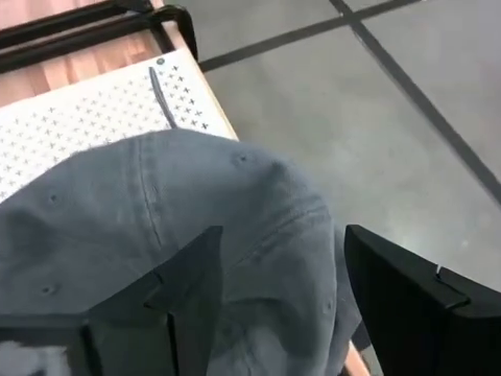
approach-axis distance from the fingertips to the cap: 4.9 centimetres
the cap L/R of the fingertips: left
